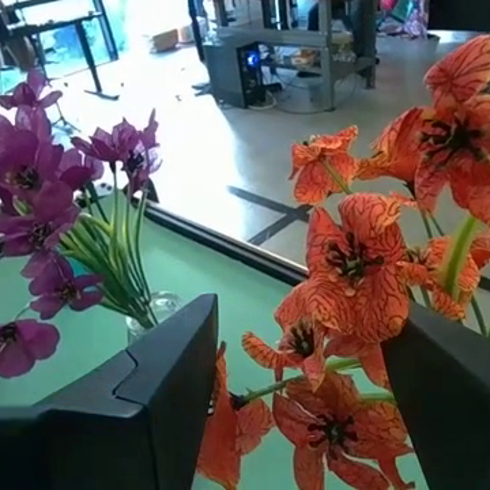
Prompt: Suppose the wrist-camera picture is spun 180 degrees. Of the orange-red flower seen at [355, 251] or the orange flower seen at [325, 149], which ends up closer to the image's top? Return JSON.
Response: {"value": "the orange-red flower"}

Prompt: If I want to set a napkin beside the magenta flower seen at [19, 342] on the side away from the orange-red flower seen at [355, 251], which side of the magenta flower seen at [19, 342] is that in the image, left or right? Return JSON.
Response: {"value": "left"}

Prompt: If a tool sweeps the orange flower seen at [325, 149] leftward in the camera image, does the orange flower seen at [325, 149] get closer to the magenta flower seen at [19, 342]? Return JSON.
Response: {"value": "yes"}

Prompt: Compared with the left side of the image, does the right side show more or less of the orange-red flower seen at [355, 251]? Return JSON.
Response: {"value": "more"}

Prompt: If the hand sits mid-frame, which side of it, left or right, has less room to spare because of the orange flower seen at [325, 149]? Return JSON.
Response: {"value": "right"}

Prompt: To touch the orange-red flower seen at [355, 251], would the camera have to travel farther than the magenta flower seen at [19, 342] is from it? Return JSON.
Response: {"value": "no"}

